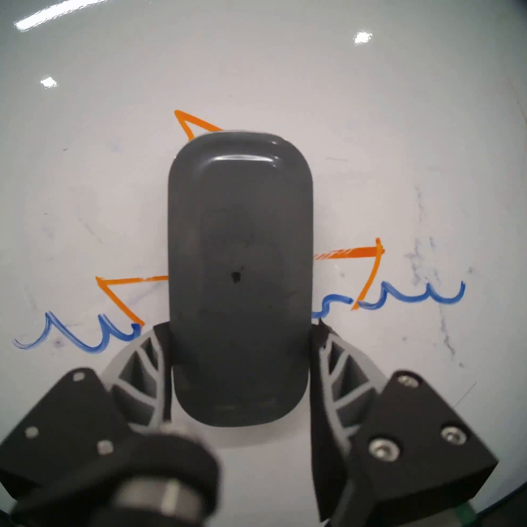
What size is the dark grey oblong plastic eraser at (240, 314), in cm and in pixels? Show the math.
True size: about 12.5 cm
Edges: (240, 131), (240, 425)
Apparent size = 425 - 131 = 294 px
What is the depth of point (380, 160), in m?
0.123
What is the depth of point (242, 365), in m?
0.106
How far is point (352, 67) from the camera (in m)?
0.119
